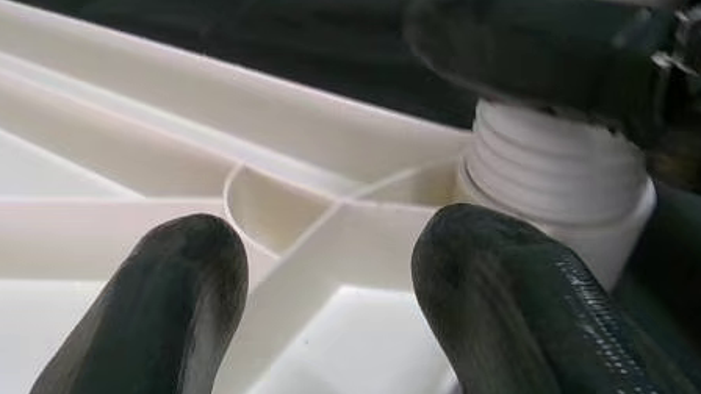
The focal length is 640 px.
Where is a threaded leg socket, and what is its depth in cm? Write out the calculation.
Position in the image: (553, 175)
Opposite edges: (472, 136), (643, 227)
Apparent size = √((643 - 472)² + (227 - 136)²) = 194 px
Physical size ≈ 4.9 cm
Distance from the camera = focal length · physical size / apparent size = 640 · 4.9 / 194 = 16.2 cm
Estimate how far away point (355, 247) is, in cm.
16.9
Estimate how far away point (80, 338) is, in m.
0.07
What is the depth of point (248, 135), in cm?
22.1
